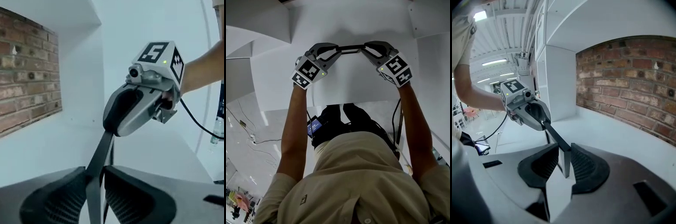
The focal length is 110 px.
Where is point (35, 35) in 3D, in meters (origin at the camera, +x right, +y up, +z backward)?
(-0.368, 0.386, -0.425)

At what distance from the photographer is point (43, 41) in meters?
0.49

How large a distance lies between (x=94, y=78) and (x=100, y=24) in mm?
260

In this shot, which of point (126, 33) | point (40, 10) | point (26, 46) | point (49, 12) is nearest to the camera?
point (40, 10)

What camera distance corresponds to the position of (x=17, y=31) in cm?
31.8

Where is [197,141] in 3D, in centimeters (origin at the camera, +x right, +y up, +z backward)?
(53.7, -17.9, -64.0)

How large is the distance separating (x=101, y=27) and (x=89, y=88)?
30.0 centimetres

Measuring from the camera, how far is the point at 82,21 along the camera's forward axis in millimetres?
410

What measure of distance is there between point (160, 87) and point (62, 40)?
563mm

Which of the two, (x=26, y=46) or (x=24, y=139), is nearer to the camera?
(x=24, y=139)

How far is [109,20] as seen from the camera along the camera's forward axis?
1.554ft

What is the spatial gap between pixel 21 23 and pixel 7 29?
89 mm

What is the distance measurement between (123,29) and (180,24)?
0.40 meters

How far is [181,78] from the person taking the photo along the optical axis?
202 mm

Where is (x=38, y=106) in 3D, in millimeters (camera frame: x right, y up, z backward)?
(-373, 30, -512)

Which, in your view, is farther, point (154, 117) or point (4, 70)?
point (4, 70)

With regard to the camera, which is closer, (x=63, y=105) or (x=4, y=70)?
(x=4, y=70)

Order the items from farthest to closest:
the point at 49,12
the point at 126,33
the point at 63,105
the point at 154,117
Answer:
1. the point at 63,105
2. the point at 126,33
3. the point at 49,12
4. the point at 154,117

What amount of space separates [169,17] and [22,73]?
0.88 meters

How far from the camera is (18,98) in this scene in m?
0.38

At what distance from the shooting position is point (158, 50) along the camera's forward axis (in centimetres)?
19.2

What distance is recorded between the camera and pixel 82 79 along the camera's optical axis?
1.774 feet

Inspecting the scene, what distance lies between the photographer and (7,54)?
0.30 meters
